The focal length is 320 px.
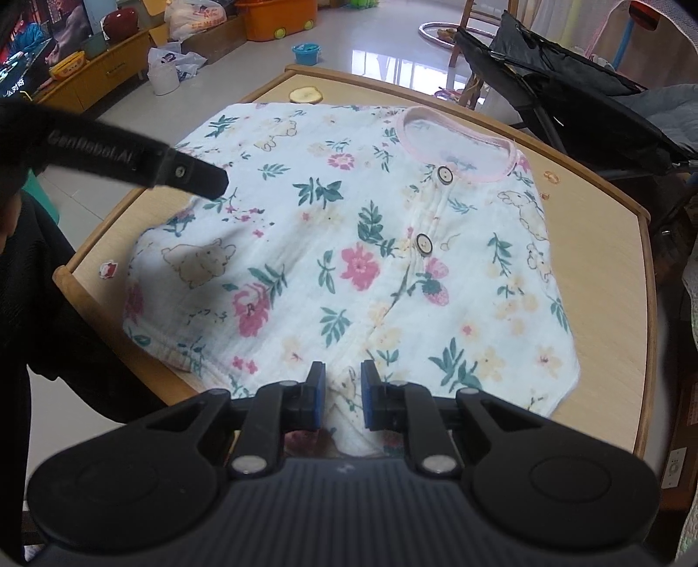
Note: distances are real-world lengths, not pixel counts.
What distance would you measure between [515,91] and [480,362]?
1.991 feet

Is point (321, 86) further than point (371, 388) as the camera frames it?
Yes

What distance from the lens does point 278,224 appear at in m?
0.213

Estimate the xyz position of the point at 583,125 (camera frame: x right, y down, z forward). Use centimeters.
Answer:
(47.9, -33.4, 45.3)

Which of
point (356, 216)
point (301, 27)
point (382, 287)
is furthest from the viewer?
point (301, 27)

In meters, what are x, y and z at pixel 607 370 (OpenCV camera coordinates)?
(0.200, 0.060, 0.180)

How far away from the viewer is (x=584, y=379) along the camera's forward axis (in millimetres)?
179

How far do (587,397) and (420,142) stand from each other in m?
0.264

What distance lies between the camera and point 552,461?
0.050m

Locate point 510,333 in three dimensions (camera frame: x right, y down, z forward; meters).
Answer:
(0.099, 0.025, 0.173)

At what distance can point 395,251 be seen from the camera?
8.63 inches

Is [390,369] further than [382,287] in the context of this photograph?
No

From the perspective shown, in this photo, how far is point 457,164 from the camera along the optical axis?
0.270 meters

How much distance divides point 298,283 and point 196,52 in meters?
1.927

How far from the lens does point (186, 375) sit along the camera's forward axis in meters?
0.179

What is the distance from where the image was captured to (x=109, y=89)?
1159 mm

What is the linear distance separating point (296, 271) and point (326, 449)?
0.367ft

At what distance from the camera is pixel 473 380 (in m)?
0.169

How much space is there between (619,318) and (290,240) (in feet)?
0.897

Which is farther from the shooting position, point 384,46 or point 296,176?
point 384,46

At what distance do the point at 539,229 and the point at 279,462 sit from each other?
0.239 meters

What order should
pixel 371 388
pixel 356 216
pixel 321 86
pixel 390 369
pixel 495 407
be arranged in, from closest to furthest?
pixel 495 407
pixel 371 388
pixel 390 369
pixel 356 216
pixel 321 86

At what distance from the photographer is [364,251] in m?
0.221
